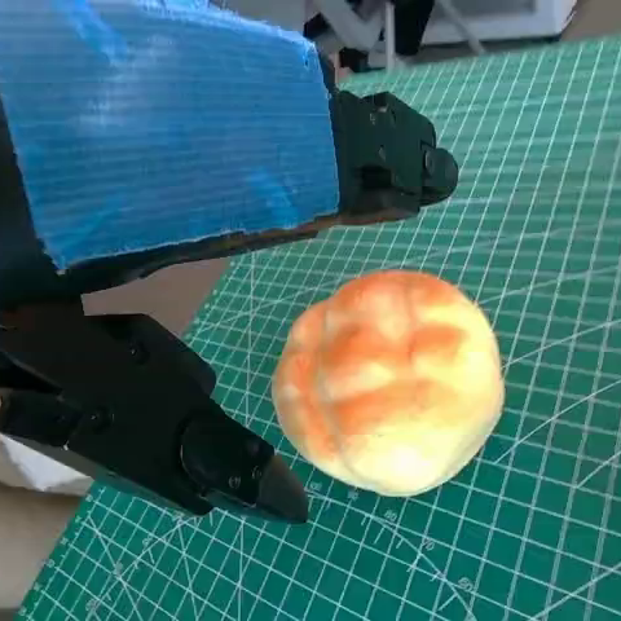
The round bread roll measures 75 mm across.
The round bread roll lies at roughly 146 mm from the camera.
